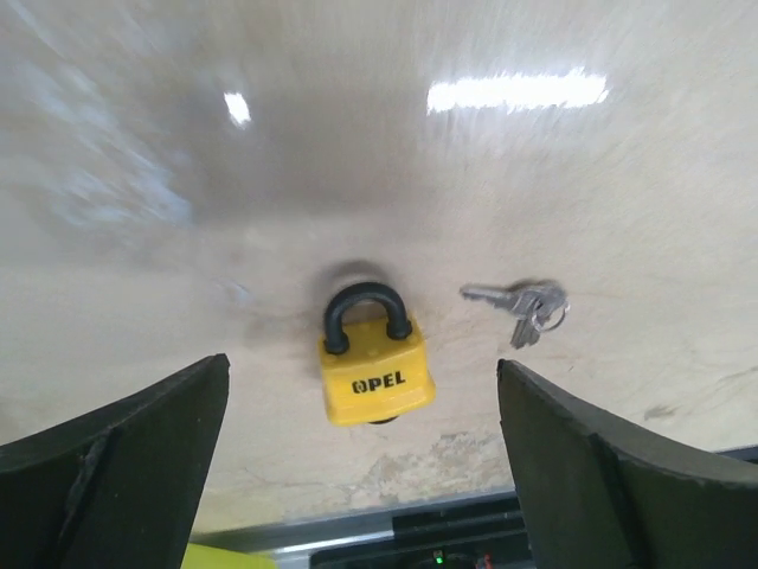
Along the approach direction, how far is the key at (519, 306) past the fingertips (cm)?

The key at (519, 306): 5.1 centimetres.

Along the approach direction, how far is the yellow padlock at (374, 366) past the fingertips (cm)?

The yellow padlock at (374, 366): 2.0 centimetres.

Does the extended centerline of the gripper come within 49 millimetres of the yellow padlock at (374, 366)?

Yes.

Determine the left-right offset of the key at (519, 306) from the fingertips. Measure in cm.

Just about 6.8 centimetres to the right.

